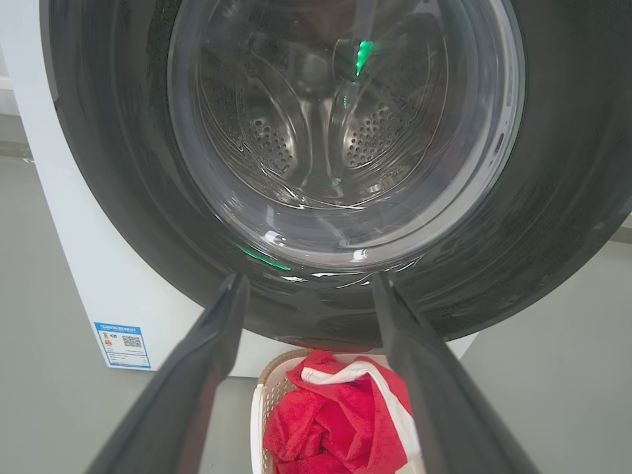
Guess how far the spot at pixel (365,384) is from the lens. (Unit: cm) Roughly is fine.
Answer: 38
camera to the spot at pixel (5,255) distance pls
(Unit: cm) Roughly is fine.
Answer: 68
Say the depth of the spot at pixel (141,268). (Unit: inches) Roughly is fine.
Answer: 16
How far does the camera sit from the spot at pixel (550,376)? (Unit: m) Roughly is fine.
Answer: 0.66
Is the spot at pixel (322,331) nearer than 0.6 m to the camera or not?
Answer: Yes
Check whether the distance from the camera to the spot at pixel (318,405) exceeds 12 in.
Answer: Yes
